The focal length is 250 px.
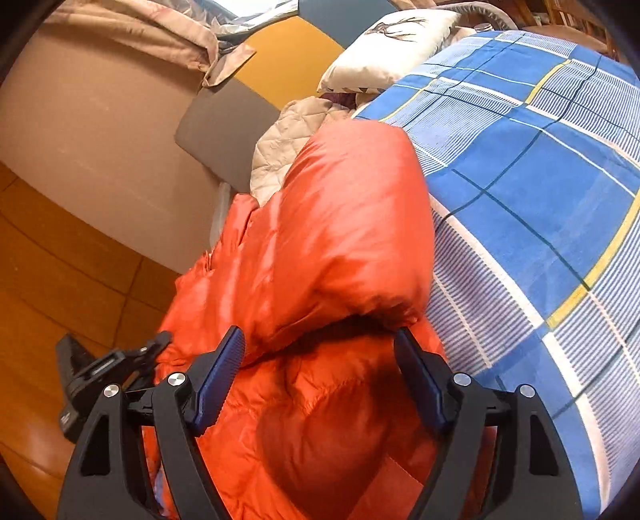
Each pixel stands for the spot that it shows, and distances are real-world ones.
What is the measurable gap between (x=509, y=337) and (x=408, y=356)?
7.7cm

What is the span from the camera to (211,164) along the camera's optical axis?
2.938 feet

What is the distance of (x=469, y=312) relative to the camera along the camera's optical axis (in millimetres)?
136

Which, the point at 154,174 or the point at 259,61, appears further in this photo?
the point at 154,174

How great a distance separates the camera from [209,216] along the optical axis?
137.2 centimetres

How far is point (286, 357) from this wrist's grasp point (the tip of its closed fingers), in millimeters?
45

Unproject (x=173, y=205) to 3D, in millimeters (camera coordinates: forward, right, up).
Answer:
(1257, -890, 373)

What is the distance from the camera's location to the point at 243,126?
0.830 meters

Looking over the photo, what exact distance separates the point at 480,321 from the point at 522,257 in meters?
0.054

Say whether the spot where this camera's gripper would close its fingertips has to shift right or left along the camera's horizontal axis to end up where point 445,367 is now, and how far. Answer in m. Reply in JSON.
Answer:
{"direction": "right", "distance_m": 0.045}

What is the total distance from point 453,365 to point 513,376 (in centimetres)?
4.1

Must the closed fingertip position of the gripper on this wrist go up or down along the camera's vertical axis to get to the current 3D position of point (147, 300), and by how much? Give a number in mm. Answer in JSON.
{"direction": "down", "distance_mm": 164}

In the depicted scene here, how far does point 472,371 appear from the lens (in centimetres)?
11.8

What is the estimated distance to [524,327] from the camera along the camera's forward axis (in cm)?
10.6

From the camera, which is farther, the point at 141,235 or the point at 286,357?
the point at 141,235

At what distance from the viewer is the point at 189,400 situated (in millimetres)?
65

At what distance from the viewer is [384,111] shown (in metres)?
0.315

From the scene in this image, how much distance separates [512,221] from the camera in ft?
0.452

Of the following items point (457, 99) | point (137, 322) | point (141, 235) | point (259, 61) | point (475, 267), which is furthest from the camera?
point (141, 235)

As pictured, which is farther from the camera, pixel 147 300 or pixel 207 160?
pixel 147 300

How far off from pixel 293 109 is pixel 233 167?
35.0 cm

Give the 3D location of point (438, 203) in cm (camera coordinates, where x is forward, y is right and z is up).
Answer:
(18.2, 9.6, 5.3)

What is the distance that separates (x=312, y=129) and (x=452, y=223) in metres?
0.714

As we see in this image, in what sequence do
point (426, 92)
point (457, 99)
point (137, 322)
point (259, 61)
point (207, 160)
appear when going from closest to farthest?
1. point (457, 99)
2. point (426, 92)
3. point (259, 61)
4. point (207, 160)
5. point (137, 322)

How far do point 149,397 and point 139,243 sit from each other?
5.653 ft

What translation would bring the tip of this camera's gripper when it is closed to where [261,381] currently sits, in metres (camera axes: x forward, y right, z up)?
(0.032, -0.045, -0.047)

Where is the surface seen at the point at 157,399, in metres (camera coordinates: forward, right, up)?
(0.057, -0.052, -0.042)
